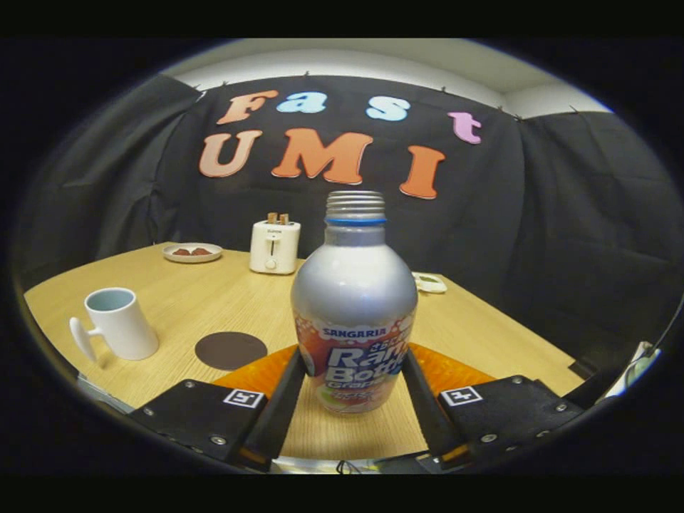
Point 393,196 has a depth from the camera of 952 millimetres.
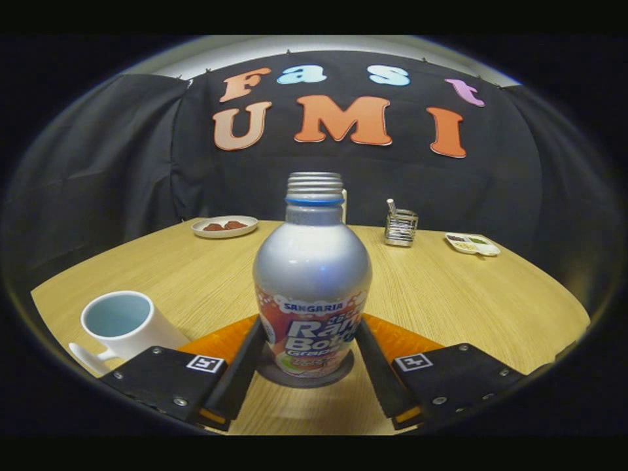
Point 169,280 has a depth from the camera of 337 millimetres.
